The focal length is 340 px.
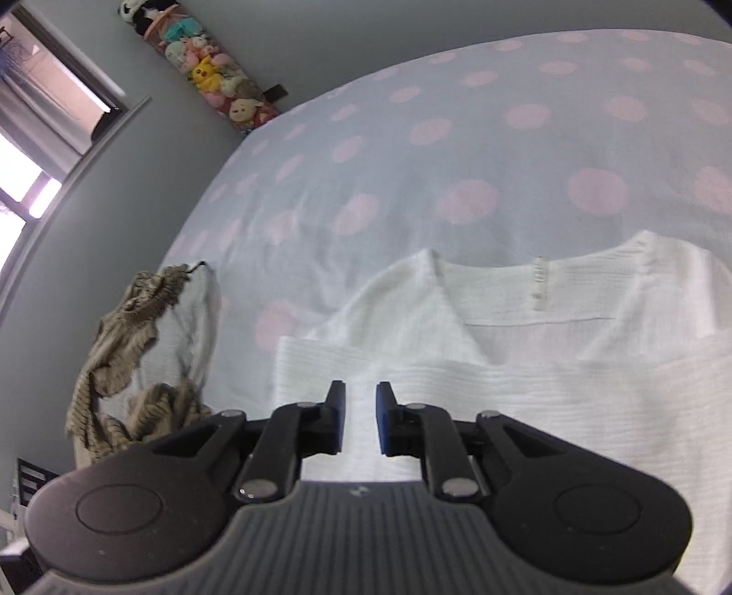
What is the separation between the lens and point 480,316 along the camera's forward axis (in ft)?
0.949

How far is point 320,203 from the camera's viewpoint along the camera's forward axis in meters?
0.509

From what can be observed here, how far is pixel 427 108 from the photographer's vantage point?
51.1cm

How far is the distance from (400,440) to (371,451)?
0.198m

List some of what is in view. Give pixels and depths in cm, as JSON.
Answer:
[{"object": "folded sleeve", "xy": [412, 370], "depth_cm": 28.8}, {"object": "striped garment", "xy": [124, 356], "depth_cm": 43.4}, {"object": "collar", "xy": [547, 286], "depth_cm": 26.7}]

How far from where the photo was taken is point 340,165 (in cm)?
54.2

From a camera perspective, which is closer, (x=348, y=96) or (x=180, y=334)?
(x=180, y=334)

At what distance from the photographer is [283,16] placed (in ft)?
3.871

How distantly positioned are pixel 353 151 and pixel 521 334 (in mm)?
431

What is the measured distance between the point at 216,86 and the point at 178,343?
1.729 m

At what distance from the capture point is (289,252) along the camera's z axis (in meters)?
0.481

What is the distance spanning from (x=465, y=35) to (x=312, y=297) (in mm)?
1370

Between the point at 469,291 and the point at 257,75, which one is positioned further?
the point at 257,75

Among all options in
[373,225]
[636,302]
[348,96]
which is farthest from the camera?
[348,96]

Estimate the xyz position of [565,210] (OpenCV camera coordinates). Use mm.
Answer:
(205, -96, 291)

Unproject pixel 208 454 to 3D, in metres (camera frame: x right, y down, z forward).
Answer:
(-0.034, 0.033, 0.065)

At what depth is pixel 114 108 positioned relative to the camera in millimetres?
1235

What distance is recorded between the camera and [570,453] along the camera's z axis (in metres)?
0.061
